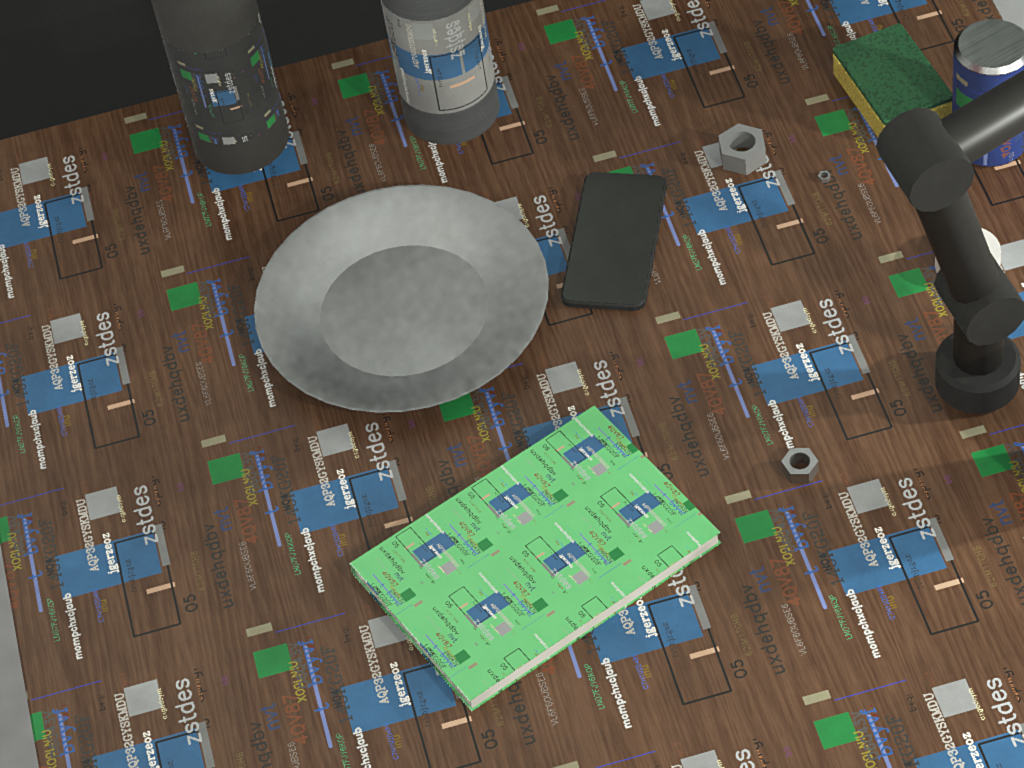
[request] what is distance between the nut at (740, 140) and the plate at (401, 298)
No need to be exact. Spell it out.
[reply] One foot
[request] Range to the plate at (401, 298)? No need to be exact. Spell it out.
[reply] Eight feet
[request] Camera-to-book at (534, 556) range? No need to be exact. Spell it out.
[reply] Seven feet
